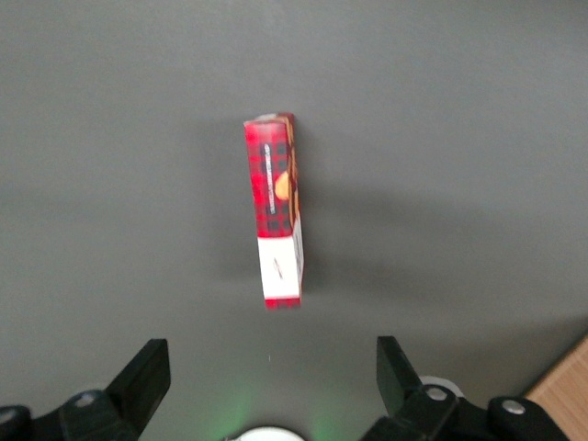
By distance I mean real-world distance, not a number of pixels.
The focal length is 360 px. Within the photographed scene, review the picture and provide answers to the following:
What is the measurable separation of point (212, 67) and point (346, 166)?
20.2 centimetres

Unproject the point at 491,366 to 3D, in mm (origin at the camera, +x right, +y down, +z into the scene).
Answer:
(307, 221, 556)

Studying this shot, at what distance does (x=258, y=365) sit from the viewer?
57.5cm

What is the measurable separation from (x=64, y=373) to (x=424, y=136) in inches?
26.72

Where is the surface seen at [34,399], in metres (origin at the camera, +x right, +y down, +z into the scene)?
(-0.460, 0.305, 0.624)

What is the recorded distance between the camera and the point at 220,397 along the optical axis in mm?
603

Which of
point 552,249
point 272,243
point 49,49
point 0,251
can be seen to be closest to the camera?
point 272,243

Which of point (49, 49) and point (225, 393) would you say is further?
point (225, 393)

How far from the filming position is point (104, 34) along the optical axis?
1.361ft

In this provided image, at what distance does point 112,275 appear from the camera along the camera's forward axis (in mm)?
529

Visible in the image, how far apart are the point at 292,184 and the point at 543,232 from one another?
1.140 ft

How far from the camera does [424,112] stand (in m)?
0.429

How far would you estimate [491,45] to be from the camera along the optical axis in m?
0.401

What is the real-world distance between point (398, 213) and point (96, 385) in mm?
573

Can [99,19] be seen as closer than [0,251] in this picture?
Yes

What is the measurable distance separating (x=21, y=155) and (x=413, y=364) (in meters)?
0.640

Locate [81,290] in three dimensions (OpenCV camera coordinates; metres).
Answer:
(-0.329, 0.100, 0.540)

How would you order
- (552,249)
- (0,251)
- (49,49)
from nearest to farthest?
(49,49) < (552,249) < (0,251)

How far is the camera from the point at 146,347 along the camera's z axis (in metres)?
0.148

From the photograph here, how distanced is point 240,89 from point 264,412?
1.707 feet

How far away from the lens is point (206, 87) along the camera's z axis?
0.431m

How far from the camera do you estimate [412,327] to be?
537mm
